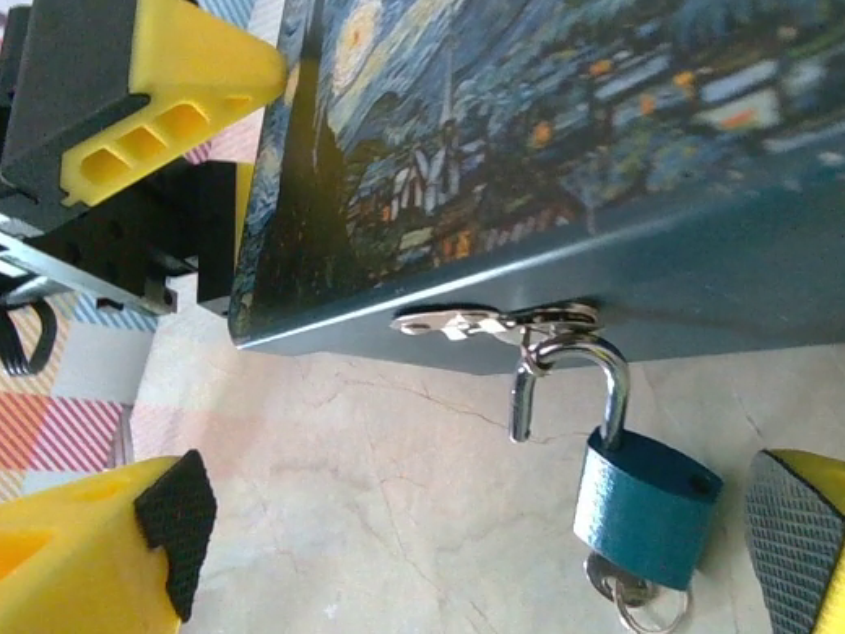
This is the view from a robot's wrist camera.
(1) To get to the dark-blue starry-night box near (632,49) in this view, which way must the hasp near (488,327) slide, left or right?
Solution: right
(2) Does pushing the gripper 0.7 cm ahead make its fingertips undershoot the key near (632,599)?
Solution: yes
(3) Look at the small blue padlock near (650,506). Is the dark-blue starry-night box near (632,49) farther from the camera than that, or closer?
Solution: closer
